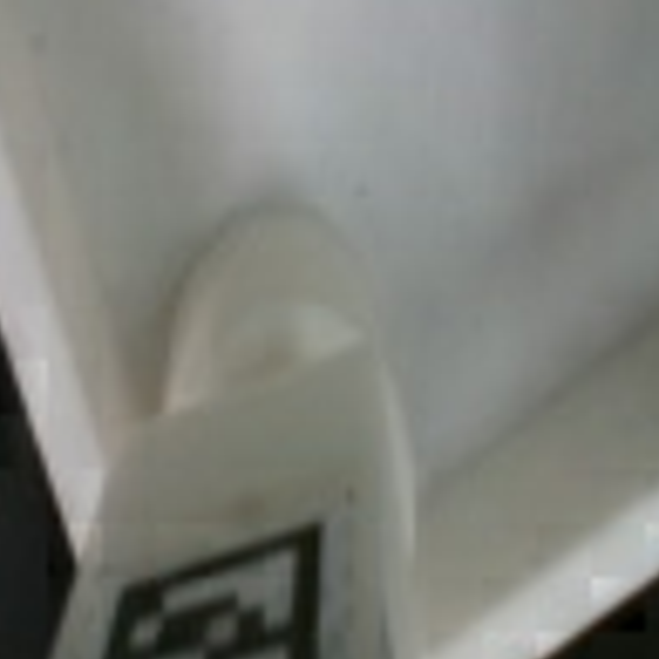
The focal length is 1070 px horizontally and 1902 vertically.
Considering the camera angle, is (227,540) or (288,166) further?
(288,166)

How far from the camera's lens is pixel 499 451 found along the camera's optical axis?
16.9 cm

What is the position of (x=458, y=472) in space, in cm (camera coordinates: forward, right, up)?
(17.0, 2.0, -1.3)

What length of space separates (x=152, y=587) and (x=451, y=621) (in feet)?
0.184

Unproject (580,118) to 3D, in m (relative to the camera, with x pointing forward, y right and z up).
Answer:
(0.161, 0.037, 0.017)

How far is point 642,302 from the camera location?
169 mm

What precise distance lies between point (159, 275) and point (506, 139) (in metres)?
0.052

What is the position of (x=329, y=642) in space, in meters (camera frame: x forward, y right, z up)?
(0.092, 0.000, -0.015)

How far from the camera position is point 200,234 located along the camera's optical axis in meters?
0.158

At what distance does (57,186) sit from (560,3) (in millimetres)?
74

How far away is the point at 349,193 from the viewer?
0.159 meters

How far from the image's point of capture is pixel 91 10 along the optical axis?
149 millimetres

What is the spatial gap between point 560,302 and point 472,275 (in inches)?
0.56

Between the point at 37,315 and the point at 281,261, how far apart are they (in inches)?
1.44

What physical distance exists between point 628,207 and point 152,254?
72mm

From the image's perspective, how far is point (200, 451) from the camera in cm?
12.0

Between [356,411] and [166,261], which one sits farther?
[166,261]

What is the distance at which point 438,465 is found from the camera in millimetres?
169

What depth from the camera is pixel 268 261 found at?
0.501ft

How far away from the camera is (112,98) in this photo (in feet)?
0.499

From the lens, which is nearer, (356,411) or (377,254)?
(356,411)
